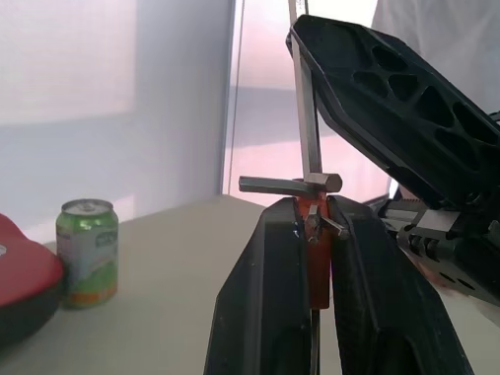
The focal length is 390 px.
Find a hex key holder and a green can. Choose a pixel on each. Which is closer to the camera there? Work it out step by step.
Hex key holder: pixel (314, 255), depth ≈ 8.6 cm
Green can: pixel (87, 251), depth ≈ 43.4 cm
Depths: 8.6 < 43.4
Closer: hex key holder
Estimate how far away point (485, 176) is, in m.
0.10
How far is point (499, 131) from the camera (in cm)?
9.9
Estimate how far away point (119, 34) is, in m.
0.78
